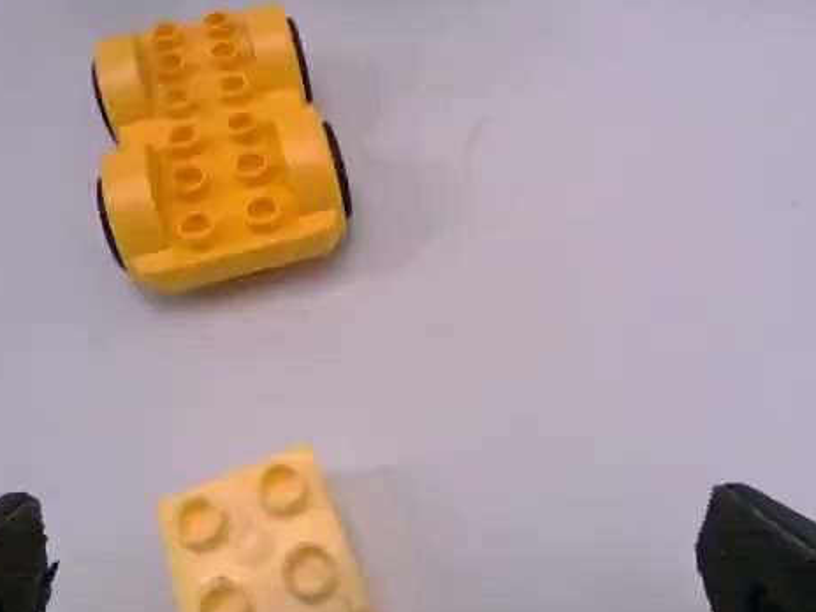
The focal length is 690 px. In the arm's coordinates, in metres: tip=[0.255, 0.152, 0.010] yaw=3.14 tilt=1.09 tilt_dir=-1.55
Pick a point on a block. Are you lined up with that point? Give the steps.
Block: at (268, 574)
Spot straight below the gripper: (389, 605)
Offset right in the picture ~ -0.021 m
Offset up in the picture ~ 0.002 m
Picture right, in the arm's axes = (cos(yaw), sin(yaw)) = (cos(3.14), sin(3.14)) = (-1.000, 0.002)
Picture up, in the arm's axes = (-sin(yaw), cos(yaw)) = (-0.002, -1.000)
Move = offset right * picture right + offset up * picture up = -0.021 * (-1.000, 0.002) + 0.002 * (-0.002, -1.000) = (0.021, -0.002) m
Target = tip + move = (0.255, 0.152) + (0.021, -0.002) = (0.276, 0.150) m
Length of the move = sqrt(0.021**2 + (-0.002)**2) = 0.021 m
Lined up (within 0.02 m)? 0.021 >= 0.02, so no
